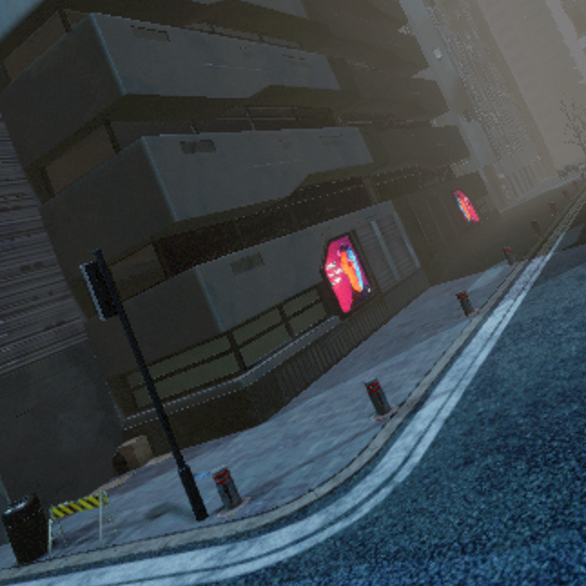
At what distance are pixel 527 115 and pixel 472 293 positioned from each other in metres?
67.6

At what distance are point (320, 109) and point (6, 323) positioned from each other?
1333 centimetres

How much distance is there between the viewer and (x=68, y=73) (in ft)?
43.3

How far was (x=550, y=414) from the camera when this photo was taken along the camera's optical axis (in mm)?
6612

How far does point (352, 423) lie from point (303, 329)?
5.72 metres

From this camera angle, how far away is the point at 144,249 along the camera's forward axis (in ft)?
46.0

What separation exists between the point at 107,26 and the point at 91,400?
27.8ft

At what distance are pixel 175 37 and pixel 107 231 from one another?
5.15 metres

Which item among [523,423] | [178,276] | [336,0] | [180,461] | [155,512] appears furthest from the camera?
[336,0]

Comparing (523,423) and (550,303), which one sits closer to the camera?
(523,423)

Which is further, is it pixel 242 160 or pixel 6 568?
pixel 242 160

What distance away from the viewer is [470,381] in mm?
9021

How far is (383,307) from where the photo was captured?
17.9 m

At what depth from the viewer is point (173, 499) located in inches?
416

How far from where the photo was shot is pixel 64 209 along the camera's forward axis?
14.4 m

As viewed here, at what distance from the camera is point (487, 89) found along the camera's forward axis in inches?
2404

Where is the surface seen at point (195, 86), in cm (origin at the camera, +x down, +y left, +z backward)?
(-526, 245, -1426)

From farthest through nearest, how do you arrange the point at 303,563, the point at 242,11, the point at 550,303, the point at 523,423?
1. the point at 242,11
2. the point at 550,303
3. the point at 523,423
4. the point at 303,563

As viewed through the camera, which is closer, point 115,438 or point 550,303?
point 550,303

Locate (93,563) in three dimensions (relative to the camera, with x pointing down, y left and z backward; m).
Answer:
(3.69, 2.75, -9.65)

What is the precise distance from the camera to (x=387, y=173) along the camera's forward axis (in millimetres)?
26015

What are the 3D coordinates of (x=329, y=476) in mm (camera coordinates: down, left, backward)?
(2250, -526, -8074)

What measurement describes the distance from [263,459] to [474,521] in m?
5.23
